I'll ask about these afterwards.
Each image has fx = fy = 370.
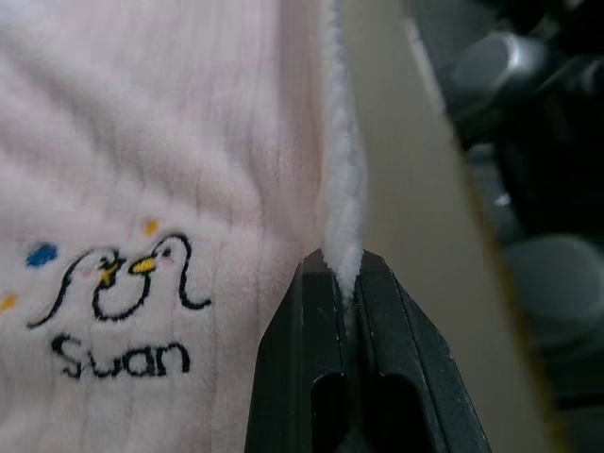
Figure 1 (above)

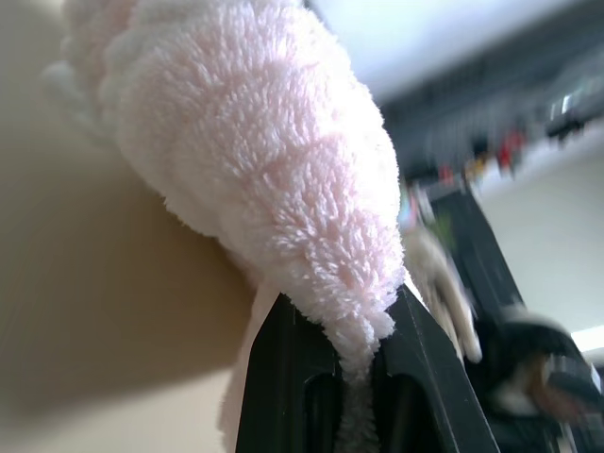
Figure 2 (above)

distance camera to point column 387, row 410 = 6.3 cm
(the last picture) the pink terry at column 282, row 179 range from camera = 6.4 cm
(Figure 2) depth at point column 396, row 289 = 6.9 cm
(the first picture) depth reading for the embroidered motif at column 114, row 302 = 10.4 cm
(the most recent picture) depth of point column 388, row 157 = 8.1 cm
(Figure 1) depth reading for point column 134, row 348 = 9.7 cm
